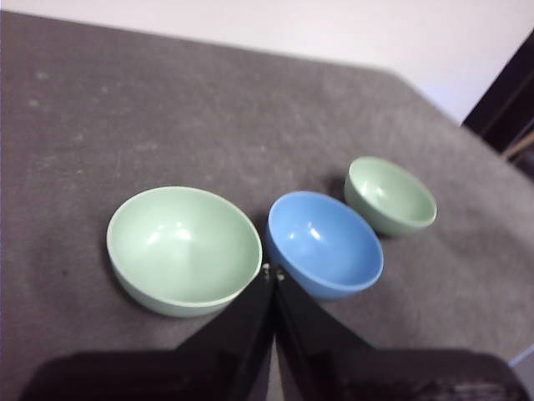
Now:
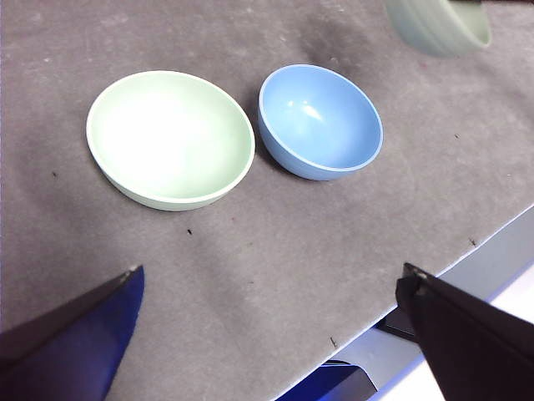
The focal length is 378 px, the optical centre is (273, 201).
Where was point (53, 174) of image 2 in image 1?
[63, 272]
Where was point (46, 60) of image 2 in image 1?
[79, 172]
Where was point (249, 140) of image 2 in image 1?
[256, 252]
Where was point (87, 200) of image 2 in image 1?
[90, 301]
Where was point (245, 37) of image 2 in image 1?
[257, 168]
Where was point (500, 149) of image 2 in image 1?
[497, 285]
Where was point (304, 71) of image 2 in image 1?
[310, 197]
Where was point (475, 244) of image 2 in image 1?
hidden
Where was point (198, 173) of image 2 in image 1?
[203, 282]
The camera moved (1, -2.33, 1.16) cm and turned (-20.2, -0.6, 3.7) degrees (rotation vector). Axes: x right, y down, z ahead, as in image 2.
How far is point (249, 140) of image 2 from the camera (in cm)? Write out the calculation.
Match in image 1: (256, 252)
Lens distortion: small
Corrected for the turn = (256, 252) rotated by (20.2, 0.6, -3.7) degrees = (259, 118)
Disparity in y = 118 − 140 = -22 px
Pixels from centre = 118 − 201 = -83 px
Depth = (focal length × move down − pixels from centre × move ahead) / disparity = (378 × (-2.33) − (-83) × 1.16) / (-22) = (-880.74 − (-96.28)) / (-22) = -784.46 / (-22) = 35.7 cm
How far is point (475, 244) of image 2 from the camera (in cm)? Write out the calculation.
Match in image 1: hidden, so can't triangulate
Estimated depth ≈ 44.6 cm
